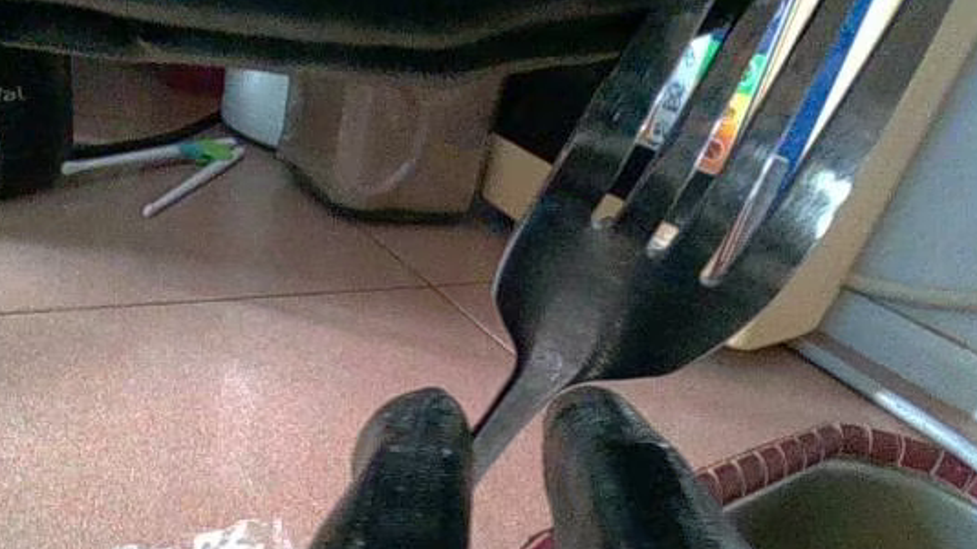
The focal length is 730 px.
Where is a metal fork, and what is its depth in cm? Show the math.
Position in the image: (602, 302)
Endpoints: (576, 130), (801, 260)
Apparent span = √((801 - 576)² + (260 - 130)²) = 260 px
True span ≈ 3.4 cm
Depth = focal length · true span / apparent span = 730 · 3.4 / 260 = 9.5 cm
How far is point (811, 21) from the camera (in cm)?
9.0
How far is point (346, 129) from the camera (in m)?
0.429
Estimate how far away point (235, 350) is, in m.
0.308
